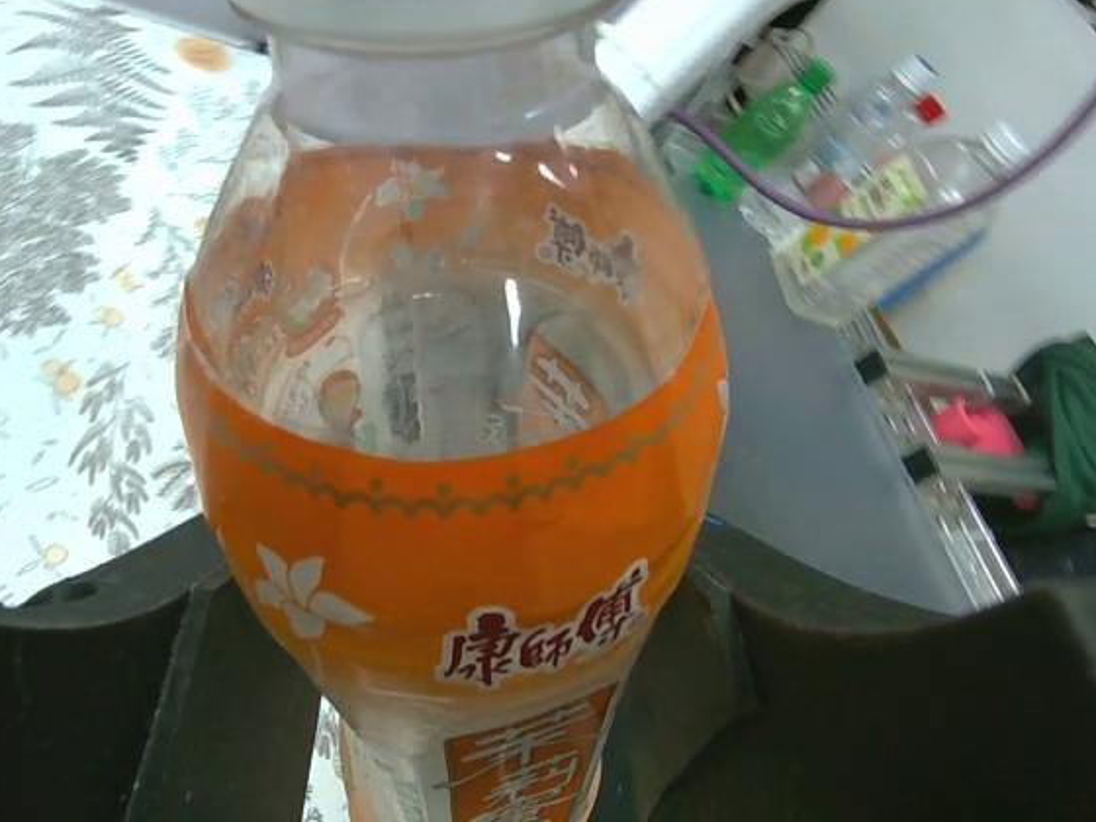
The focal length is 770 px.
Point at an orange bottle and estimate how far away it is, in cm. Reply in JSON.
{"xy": [455, 353], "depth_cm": 6.4}
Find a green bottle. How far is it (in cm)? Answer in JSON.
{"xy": [776, 118], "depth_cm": 73.5}
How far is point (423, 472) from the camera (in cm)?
6.1
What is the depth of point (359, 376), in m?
0.064
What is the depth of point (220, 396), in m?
0.068
